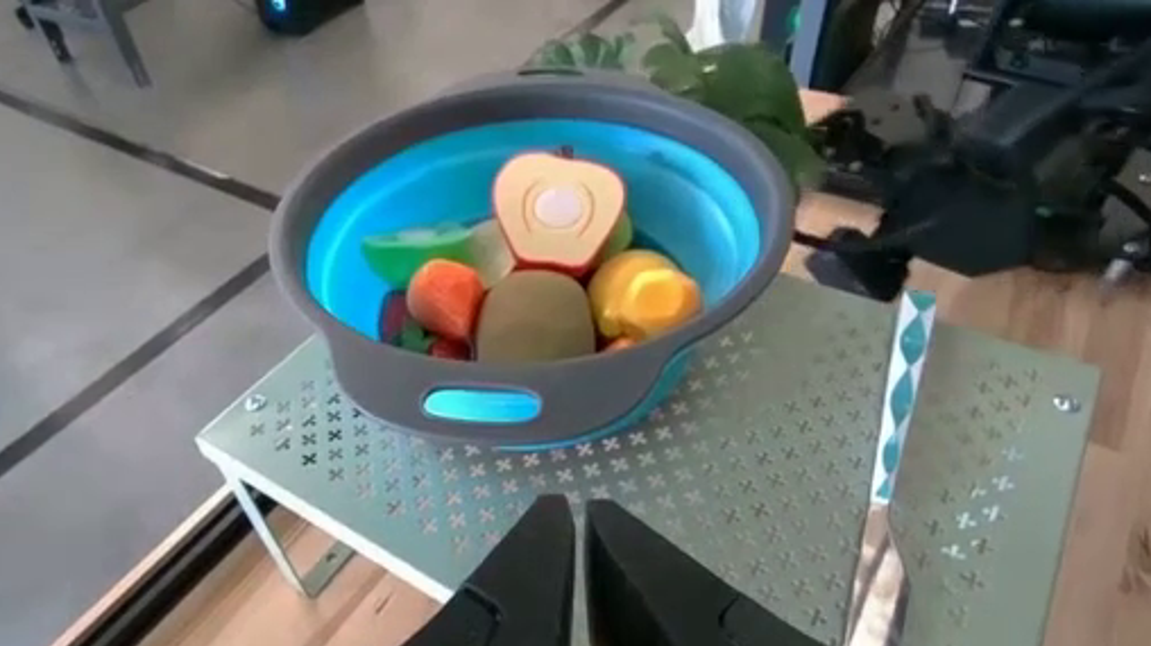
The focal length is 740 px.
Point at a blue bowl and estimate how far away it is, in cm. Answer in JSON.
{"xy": [406, 177], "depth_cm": 33.9}
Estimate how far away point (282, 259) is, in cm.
26.7
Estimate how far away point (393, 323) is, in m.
0.302
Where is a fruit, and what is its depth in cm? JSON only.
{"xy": [558, 193], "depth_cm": 30.9}
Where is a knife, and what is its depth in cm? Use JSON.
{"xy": [880, 576], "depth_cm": 25.0}
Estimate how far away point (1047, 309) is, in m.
0.545
